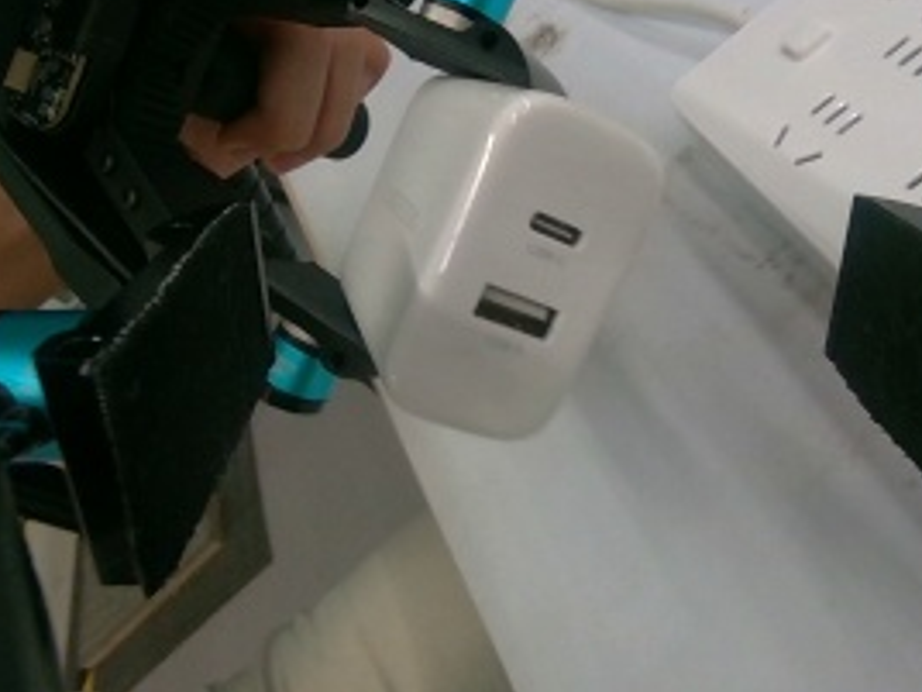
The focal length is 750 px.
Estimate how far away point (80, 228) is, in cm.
15.4
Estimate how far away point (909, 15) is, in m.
0.218
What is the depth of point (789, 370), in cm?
21.7
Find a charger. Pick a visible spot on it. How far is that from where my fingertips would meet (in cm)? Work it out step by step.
Where the fingertips would meet: at (550, 325), depth ≈ 11.2 cm
Charger: at (521, 187), depth ≈ 10.1 cm
Forward = object depth - fingertip depth = 10.1 - 11.2 = -1.1 cm
Right of the fingertips ≈ -0.5 cm
Down from the fingertips ≈ -1.9 cm
Total distance = √(forward² + right² + down²) = √((-1.1)² + (-0.5)² + (-1.9)²) = 2.3 cm
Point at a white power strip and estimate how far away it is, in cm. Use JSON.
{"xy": [920, 87], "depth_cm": 20.3}
